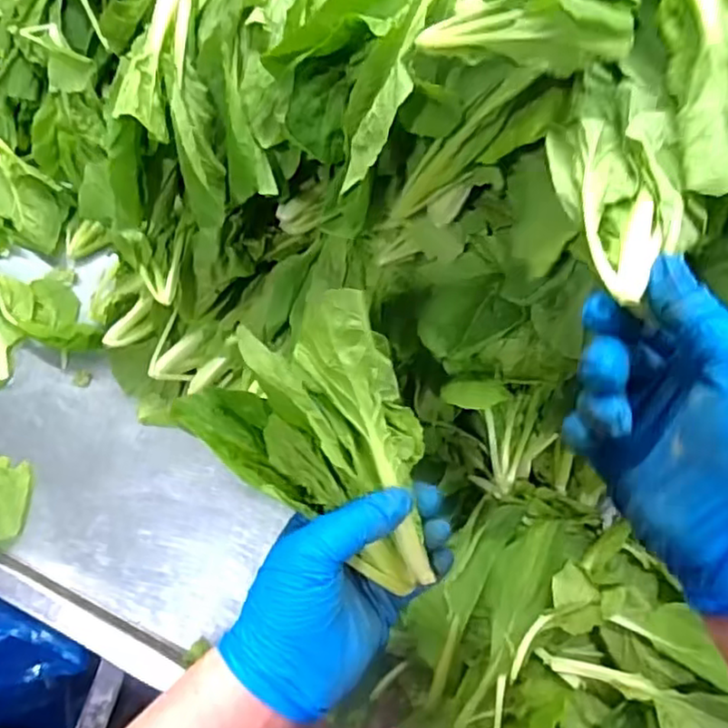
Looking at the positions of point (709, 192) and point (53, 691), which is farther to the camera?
point (53, 691)

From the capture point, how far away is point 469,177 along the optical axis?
1.351 feet

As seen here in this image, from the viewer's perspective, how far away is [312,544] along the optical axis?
34.2cm

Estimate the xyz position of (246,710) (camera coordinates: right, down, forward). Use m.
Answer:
(-0.057, 0.168, 0.327)

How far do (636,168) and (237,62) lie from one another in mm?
253

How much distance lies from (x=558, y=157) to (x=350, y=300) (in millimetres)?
129

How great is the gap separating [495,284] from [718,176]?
0.192 metres

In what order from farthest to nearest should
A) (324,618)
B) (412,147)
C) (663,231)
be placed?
(412,147) > (324,618) > (663,231)

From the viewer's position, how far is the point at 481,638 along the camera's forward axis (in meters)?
0.469

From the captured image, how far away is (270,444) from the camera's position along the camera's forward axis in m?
0.368

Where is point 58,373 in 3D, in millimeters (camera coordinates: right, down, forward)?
(-269, 9, 580)

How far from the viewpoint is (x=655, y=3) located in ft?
1.113

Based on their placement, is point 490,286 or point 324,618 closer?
point 324,618

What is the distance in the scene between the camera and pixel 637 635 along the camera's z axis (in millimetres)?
472

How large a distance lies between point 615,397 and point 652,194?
10.1 centimetres

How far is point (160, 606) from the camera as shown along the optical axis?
1.722 feet

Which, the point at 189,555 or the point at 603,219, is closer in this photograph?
the point at 603,219

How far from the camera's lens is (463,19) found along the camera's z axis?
35.1 centimetres

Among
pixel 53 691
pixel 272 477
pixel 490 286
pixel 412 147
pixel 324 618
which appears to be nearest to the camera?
pixel 324 618

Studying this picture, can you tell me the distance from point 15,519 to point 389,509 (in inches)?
13.91

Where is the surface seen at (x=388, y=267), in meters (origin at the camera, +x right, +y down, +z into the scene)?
(0.018, -0.071, 0.491)

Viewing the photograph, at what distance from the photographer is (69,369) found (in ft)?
1.909

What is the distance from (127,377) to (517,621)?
37.3 centimetres
